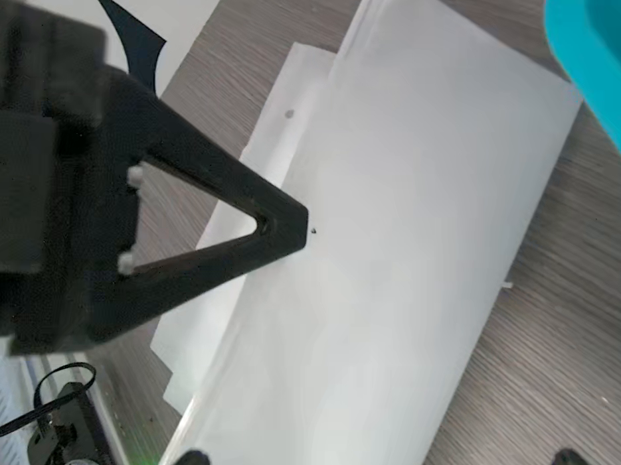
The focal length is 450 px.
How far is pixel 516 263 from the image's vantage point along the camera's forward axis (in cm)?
21.8

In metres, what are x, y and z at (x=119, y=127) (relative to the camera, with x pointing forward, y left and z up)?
(0.120, 0.046, 0.025)

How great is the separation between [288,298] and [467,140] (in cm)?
9.9

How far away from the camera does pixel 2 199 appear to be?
0.09 metres

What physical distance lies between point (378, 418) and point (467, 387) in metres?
0.06

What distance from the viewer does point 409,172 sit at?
183 mm

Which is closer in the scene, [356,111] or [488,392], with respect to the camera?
[356,111]

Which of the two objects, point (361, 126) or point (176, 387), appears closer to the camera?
point (361, 126)

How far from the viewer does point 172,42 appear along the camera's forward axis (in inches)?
21.24

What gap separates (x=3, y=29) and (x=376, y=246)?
12.9cm

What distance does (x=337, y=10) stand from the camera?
36.4cm

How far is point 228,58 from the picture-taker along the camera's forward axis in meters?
0.44

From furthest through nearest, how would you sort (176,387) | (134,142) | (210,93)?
(210,93) → (176,387) → (134,142)

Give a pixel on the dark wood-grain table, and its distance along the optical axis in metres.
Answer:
[570, 366], 0.191 metres

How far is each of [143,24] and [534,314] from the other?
0.49 metres

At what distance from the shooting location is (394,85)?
17.9 cm

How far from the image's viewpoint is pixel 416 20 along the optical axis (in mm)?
180

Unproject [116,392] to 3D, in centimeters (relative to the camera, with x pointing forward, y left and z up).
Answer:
(39.9, 15.0, -11.9)
